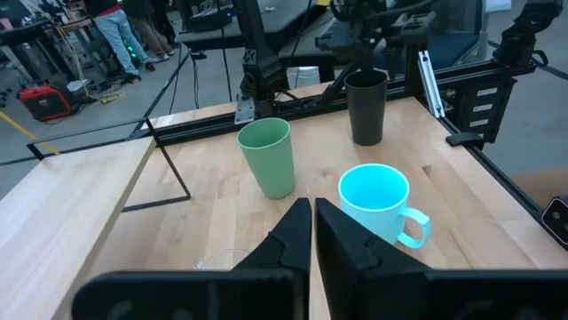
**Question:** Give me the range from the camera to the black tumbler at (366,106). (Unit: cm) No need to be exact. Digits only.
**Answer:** 52

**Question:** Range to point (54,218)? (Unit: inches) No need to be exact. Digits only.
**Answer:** 13

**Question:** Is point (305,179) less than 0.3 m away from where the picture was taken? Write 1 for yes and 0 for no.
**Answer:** 0

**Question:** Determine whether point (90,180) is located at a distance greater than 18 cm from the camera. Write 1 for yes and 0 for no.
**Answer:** 1

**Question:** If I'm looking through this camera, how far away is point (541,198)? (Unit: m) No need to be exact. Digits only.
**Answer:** 0.62

